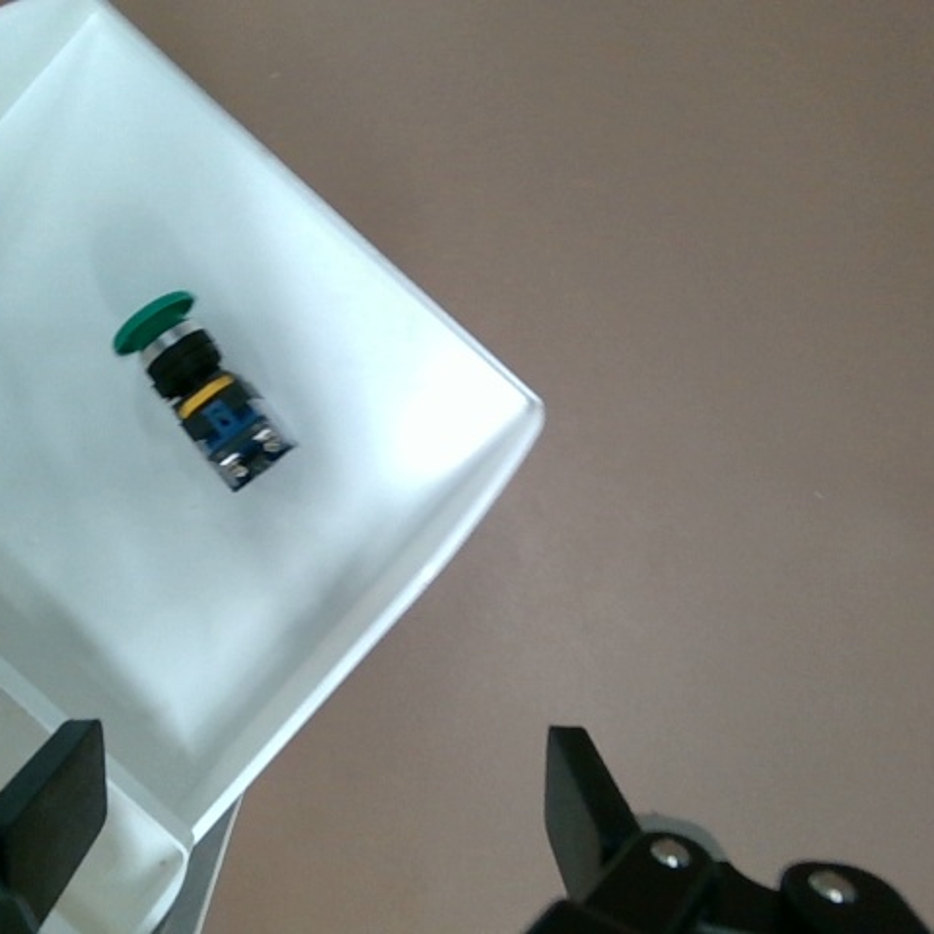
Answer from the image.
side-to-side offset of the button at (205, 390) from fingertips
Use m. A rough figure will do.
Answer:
About 0.06 m to the left.
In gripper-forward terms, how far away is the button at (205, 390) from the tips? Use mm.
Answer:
Something like 136 mm.
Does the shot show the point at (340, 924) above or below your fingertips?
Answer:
In the shot, the point at (340, 924) is below the fingertips.
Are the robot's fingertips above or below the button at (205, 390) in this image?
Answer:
In the image, the robot's fingertips are below the button at (205, 390).
